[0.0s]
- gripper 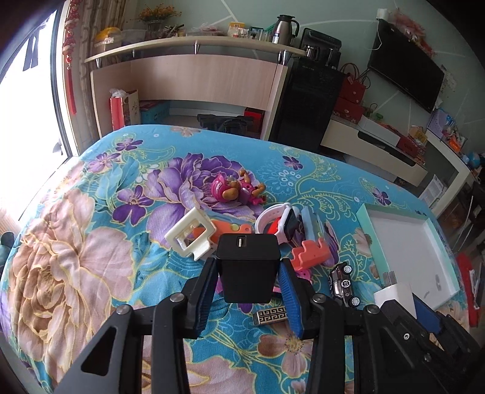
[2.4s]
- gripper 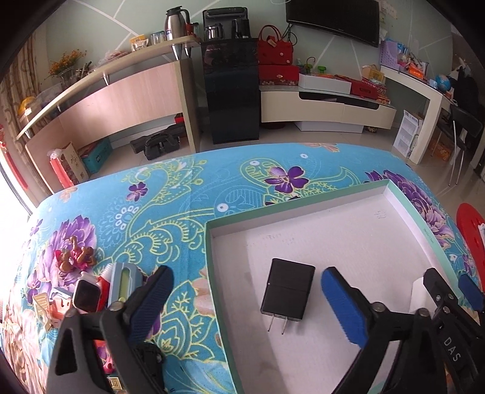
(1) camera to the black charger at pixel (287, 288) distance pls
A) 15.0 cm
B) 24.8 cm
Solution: A)
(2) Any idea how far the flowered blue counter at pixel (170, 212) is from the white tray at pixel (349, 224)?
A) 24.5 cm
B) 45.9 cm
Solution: A)
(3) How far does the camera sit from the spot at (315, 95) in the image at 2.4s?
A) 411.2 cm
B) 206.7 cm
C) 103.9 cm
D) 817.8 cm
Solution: C)
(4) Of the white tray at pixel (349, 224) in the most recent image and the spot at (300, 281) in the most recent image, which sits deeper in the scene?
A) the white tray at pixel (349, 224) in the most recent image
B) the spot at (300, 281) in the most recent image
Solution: A)
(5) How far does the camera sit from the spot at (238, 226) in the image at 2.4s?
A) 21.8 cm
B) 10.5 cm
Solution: A)
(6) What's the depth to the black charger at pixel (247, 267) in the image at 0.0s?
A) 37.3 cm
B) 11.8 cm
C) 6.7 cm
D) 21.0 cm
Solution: B)
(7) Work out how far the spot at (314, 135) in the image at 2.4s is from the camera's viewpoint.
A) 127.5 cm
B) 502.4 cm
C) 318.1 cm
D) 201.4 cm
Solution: A)
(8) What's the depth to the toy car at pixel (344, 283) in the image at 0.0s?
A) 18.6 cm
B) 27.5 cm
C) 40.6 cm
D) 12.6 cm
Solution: A)
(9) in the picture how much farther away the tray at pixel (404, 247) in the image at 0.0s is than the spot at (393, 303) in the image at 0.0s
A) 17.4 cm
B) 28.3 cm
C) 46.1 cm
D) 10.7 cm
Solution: A)
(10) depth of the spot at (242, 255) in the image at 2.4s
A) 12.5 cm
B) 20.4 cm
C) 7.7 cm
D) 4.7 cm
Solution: B)
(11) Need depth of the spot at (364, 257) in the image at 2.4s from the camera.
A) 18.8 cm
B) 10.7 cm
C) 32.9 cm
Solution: A)
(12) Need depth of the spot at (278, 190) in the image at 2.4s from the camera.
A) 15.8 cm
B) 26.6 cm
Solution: B)
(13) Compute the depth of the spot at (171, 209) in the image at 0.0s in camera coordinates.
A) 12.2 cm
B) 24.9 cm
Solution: B)
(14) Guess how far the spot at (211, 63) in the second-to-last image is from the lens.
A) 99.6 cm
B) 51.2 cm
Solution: A)
